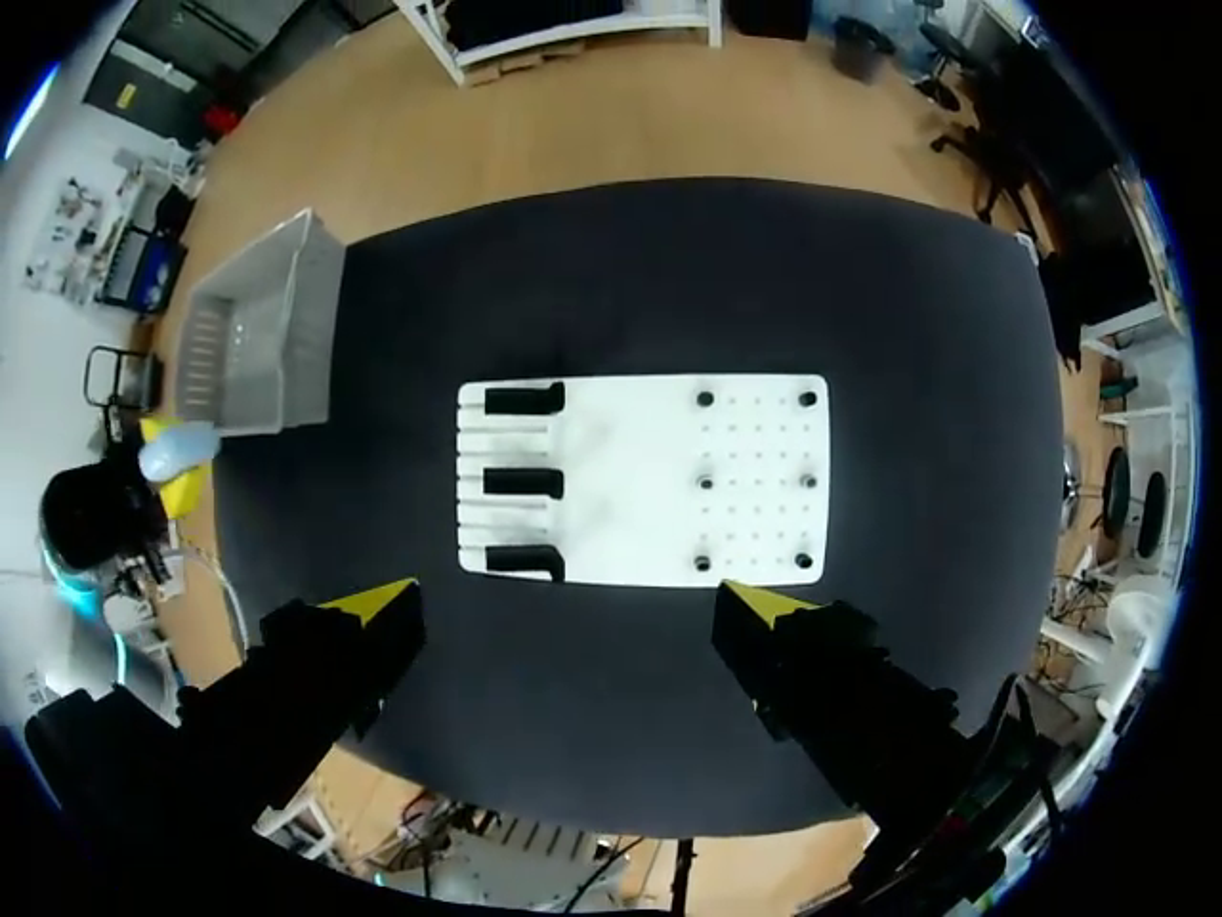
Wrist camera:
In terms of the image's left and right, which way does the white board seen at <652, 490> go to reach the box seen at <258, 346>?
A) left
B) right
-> A)
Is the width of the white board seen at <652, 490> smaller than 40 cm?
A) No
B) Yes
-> B)
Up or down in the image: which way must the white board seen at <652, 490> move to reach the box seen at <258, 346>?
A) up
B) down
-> A)
